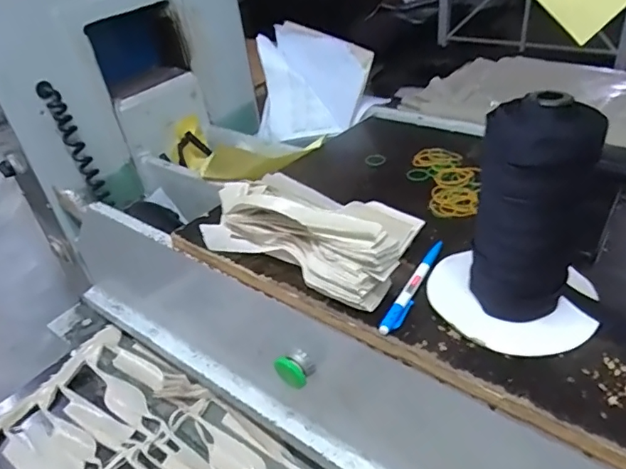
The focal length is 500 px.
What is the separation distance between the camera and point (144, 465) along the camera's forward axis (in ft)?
2.127

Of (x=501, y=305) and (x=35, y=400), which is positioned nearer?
(x=501, y=305)

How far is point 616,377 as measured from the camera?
36.0cm

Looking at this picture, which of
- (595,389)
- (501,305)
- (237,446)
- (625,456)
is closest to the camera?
(625,456)

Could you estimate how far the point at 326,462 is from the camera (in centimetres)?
56.9

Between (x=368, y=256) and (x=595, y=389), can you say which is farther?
(x=368, y=256)

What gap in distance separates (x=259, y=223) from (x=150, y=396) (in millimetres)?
372

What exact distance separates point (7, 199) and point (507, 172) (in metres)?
1.078

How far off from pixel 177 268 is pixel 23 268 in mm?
498

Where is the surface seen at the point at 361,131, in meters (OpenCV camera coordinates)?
(0.077, -0.163, 0.795)

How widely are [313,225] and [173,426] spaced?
1.302ft

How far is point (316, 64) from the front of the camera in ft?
2.977

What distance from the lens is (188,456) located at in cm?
65.2

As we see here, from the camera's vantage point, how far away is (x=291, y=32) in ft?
3.011

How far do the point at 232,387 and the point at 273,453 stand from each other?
0.319 ft

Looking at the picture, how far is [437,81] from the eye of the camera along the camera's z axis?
1.749 meters

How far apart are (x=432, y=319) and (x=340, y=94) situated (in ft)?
1.802

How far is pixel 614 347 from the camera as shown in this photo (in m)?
0.383

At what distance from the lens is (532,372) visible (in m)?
0.371

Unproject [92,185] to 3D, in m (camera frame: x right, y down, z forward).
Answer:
(-0.345, -0.076, 0.791)

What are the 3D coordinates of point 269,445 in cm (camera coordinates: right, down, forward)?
(-5.6, 27.1, 64.6)

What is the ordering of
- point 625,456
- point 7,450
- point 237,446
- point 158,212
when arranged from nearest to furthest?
1. point 625,456
2. point 237,446
3. point 7,450
4. point 158,212
